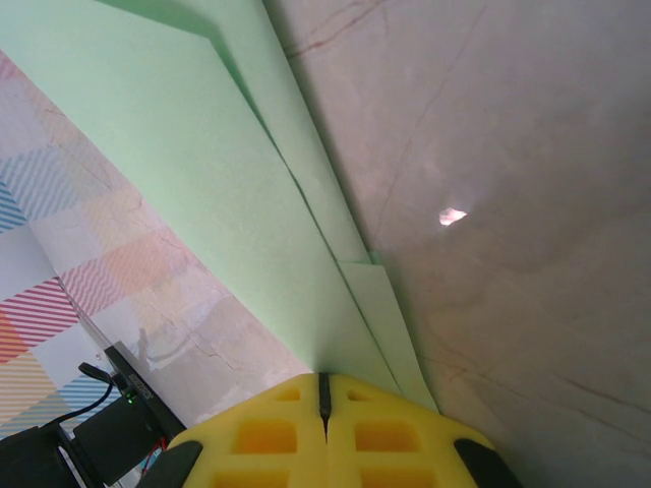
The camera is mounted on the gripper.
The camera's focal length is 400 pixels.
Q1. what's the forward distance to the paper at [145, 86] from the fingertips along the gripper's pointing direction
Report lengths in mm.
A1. 14 millimetres

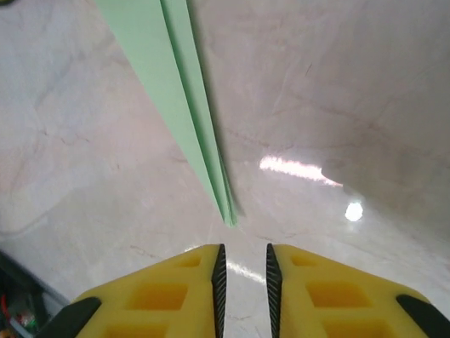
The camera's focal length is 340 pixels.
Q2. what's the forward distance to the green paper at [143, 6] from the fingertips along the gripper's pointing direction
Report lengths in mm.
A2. 80 millimetres

